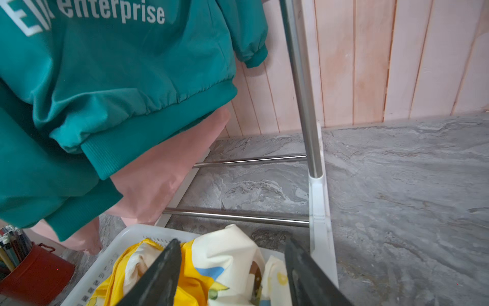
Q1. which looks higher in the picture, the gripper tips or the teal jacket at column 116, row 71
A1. In the picture, the teal jacket at column 116, row 71 appears higher than the gripper tips.

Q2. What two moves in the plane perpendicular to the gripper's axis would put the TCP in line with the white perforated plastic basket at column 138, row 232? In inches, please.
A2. Move the gripper 6.7 inches to the left and 6.5 inches down.

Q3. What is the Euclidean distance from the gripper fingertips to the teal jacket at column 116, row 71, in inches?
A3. 9.7 inches from the fingertips.

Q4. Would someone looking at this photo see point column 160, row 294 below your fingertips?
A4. Yes.

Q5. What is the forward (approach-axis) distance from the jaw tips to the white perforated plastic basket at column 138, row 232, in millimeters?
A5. Roughly 144 millimeters ahead of the tips.

